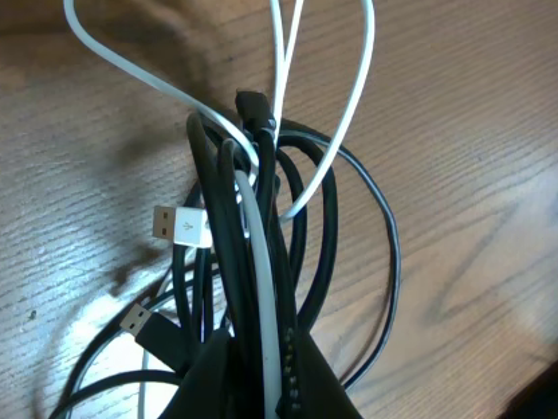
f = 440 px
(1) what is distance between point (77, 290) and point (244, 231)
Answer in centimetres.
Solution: 12.9
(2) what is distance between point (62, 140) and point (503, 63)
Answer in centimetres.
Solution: 26.6
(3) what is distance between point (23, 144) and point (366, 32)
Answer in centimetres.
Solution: 16.6
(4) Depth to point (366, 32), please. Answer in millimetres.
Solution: 218
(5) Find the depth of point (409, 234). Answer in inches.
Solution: 11.0
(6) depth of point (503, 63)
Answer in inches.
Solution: 11.1
